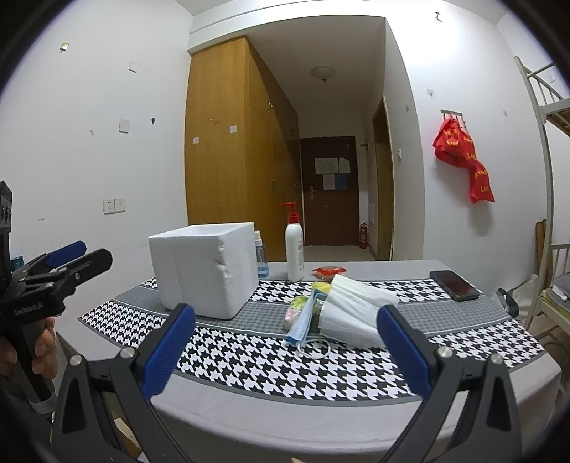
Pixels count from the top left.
Depth to pixel (172,333), please. (Unit: metres) Number only. Answer: 0.08
What's the distance from my viewpoint to pixel (328,109)? (Unit: metres) Number only. Answer: 3.46
What is the Euclidean distance between pixel (328,109) and pixel (198,168)? (Unit: metres) Number only. Answer: 3.00
What's the straight distance from pixel (216,172) over to pixel (299,165)? (Unit: metres) Number only. Answer: 2.45
